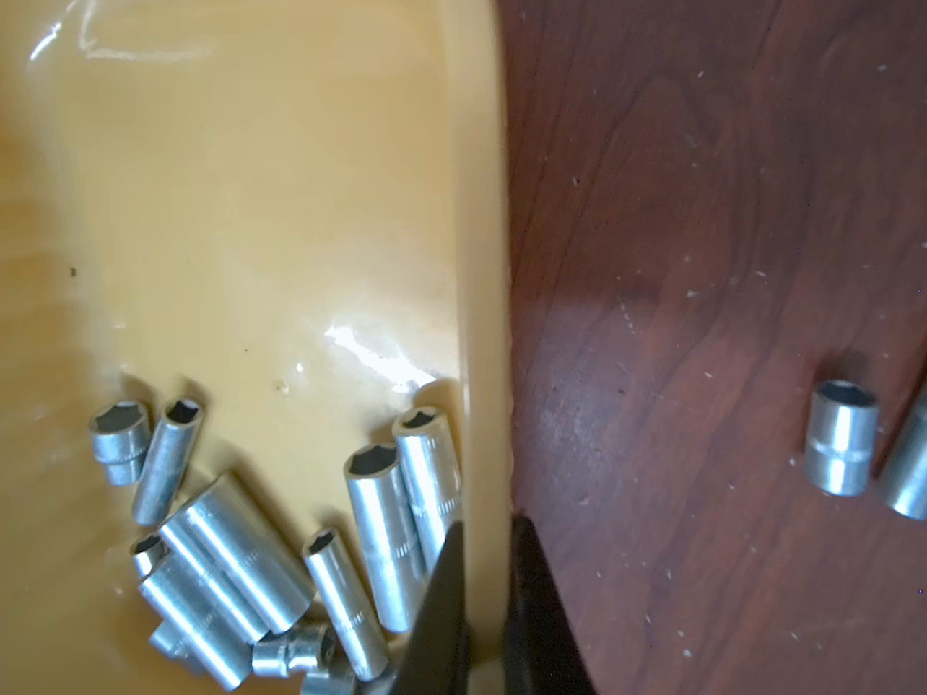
> If someone pokes the left side of the smaller socket at x=121, y=424 from the camera's perspective, does it slide closer or farther with respect to the long socket at x=395, y=566?
Closer
> If this photo were cut into a left photo and a right photo, which one, right or left, would the smaller socket at x=121, y=424 mostly be missing from?
Right
